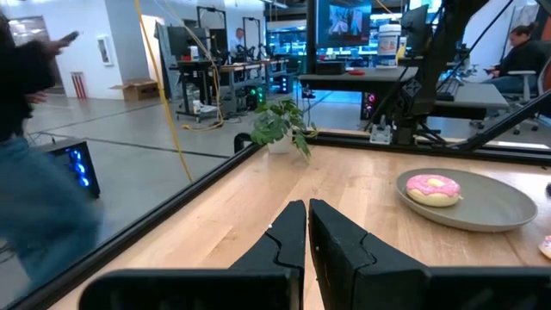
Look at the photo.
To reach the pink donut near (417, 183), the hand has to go right.
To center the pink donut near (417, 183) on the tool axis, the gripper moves 24 centimetres right and 15 centimetres down.
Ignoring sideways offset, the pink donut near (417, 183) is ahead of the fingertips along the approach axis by 35 centimetres.
